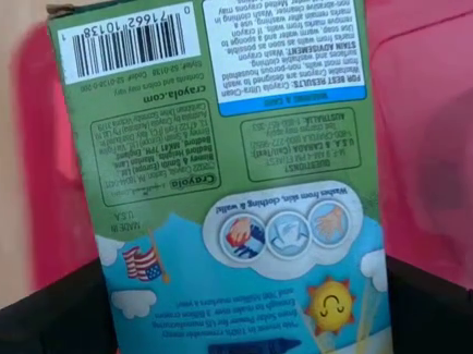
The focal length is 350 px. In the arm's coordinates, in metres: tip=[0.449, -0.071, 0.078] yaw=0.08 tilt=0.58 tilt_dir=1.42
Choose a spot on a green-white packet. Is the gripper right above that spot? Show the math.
Green-white packet: pixel (230, 186)
Where the gripper would land: (240, 258)
Gap right in the picture ≈ -0.010 m
Gap up in the picture ≈ 0.015 m
Picture right, in the arm's axes = (cos(yaw), sin(yaw)) = (cos(0.08), sin(0.08)) = (0.997, 0.080)
Picture up, in the arm's axes = (-sin(yaw), cos(yaw)) = (-0.080, 0.997)
Move = gap right × picture right + gap up × picture up = -0.010 × (0.997, 0.080) + 0.015 × (-0.080, 0.997) = (-0.011, 0.014) m
Target = tip + move = (0.449, -0.071) + (-0.011, 0.014) = (0.438, -0.057) m
Distance to move = √((-0.011)² + 0.014²) = 0.018 m
Lined up (within 0.02 m)? 0.018 < 0.02, so yes
